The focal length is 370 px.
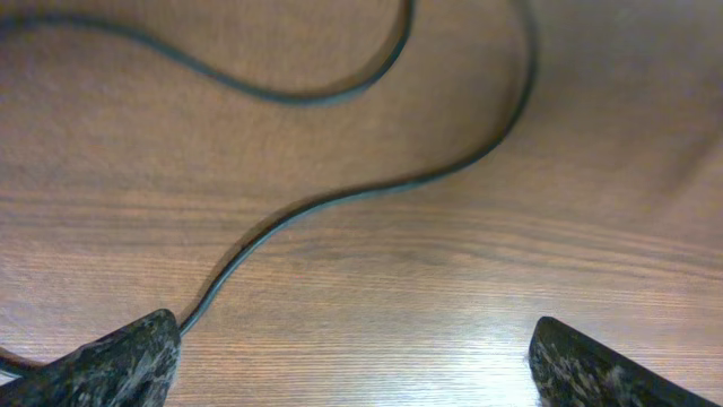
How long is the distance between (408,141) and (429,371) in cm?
16.4

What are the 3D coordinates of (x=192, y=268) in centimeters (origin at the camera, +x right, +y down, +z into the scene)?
(-10.2, 3.9, 22.0)

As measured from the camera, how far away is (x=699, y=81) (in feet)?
1.129

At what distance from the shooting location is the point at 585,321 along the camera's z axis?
0.986 feet

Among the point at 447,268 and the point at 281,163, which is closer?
the point at 281,163

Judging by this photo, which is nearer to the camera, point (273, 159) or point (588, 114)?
point (273, 159)

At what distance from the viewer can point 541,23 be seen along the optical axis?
29.6cm

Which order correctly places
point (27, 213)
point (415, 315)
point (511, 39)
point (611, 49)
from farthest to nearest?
point (611, 49) → point (511, 39) → point (415, 315) → point (27, 213)

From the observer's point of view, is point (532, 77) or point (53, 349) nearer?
point (53, 349)

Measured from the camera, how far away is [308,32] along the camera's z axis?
24.3 cm

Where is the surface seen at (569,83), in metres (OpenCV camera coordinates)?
(0.172, -0.100, 0.302)

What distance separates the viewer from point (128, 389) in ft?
0.246

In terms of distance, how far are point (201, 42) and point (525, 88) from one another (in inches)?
9.38

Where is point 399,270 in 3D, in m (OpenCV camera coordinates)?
(0.026, 0.047, 0.257)

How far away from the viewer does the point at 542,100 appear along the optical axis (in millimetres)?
294

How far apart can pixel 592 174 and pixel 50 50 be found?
387mm

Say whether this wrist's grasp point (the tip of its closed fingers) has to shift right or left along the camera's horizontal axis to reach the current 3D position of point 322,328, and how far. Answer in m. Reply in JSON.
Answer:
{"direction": "left", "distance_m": 0.025}

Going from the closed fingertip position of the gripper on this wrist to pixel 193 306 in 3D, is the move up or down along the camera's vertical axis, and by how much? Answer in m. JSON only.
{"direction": "down", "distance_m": 0.028}

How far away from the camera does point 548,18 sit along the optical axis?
0.976 feet

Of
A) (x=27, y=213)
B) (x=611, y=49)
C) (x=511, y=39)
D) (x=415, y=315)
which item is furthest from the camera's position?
(x=611, y=49)

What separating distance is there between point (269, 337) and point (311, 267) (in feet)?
0.167

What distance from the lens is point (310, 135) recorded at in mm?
242

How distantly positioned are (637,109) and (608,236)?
0.387 feet

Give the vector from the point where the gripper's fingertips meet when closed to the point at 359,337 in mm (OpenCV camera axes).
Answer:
(-1, 56, 153)

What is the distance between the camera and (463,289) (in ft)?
0.887

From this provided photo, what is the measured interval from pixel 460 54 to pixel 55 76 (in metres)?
0.258

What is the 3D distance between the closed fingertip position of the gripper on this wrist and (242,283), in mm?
153
